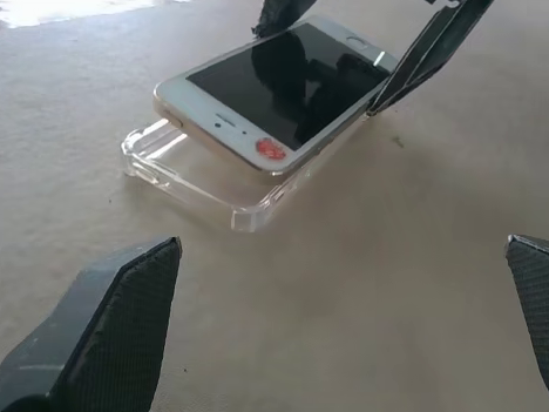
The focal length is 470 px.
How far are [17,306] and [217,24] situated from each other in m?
0.201

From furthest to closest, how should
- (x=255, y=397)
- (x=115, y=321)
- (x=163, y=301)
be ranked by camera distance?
(x=255, y=397) → (x=163, y=301) → (x=115, y=321)

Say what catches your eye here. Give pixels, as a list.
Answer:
- clear plastic phone case (190, 176)

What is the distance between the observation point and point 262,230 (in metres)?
0.157

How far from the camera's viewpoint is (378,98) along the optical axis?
0.204 metres

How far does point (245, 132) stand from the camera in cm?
16.7

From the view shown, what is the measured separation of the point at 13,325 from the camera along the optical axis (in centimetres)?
11.6

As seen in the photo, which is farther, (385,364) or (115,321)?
(385,364)

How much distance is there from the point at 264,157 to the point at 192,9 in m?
0.160

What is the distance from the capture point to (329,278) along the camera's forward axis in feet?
0.474

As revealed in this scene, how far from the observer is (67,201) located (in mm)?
151

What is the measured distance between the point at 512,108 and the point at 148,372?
246 mm

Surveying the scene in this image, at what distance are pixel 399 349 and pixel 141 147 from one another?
0.383ft

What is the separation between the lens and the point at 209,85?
0.181m

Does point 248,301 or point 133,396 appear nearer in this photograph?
point 133,396

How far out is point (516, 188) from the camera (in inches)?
7.73

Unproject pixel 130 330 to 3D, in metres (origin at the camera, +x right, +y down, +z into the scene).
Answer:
(-0.023, 0.020, 0.074)

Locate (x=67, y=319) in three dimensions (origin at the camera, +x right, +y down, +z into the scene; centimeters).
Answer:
(-2.9, 1.6, 6.6)
